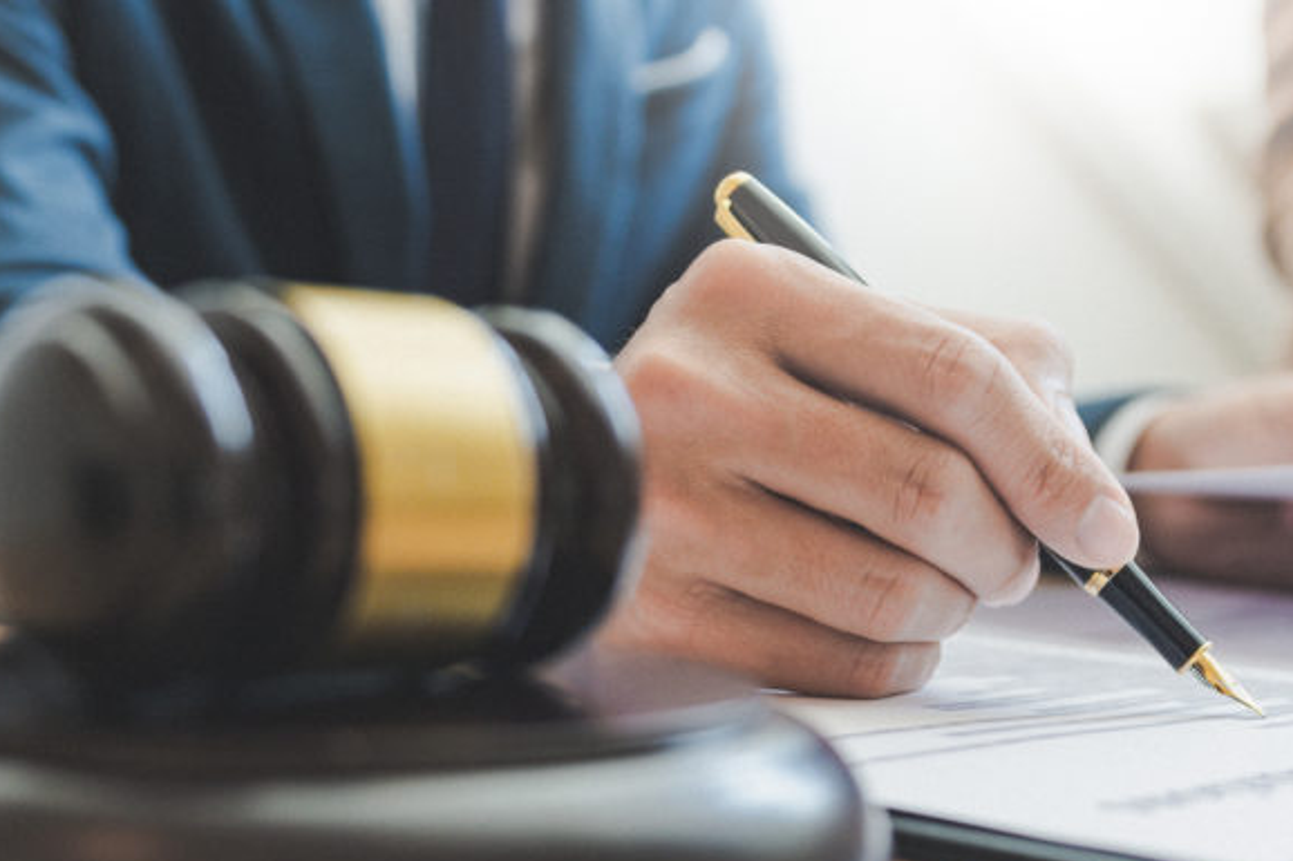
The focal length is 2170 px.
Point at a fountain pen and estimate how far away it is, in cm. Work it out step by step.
Location: (1101, 584)
Opposite edges: (725, 177), (1258, 714)
Span in pixels = √((1258 - 725)² + (714 - 177)²) = 757 px
True span ≈ 15.4 cm
Distance = focal length · true span / span in pixels = 2170 · 15.4 / 757 = 44.1 cm
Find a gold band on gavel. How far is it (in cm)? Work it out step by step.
Location: (428, 470)
Opposite edges: (406, 296), (455, 654)
Span in pixels = √((455 - 406)² + (654 - 296)²) = 361 px
True span ≈ 4.4 cm
Distance = focal length · true span / span in pixels = 2170 · 4.4 / 361 = 26.4 cm
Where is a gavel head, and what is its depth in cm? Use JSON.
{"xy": [294, 481], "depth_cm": 25.7}
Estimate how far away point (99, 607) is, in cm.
25.6
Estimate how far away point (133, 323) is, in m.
0.258
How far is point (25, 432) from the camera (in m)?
0.261
